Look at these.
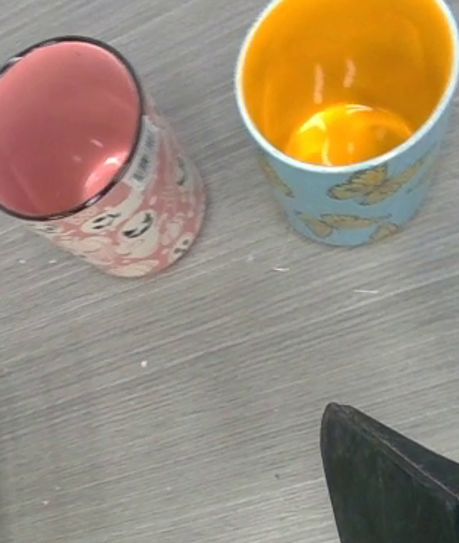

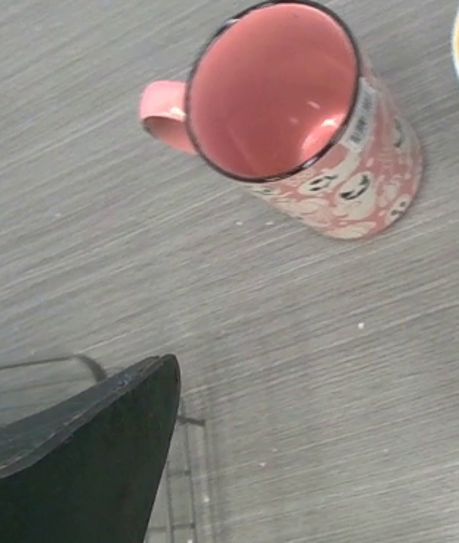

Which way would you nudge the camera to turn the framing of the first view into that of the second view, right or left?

left

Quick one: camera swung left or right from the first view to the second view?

left

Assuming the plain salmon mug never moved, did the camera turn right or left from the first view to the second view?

left

